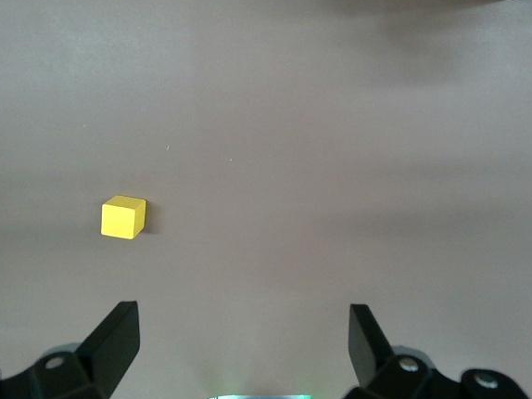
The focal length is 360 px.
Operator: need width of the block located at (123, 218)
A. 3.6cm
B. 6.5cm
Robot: B.
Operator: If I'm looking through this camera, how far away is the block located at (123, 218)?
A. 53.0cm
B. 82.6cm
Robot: A.
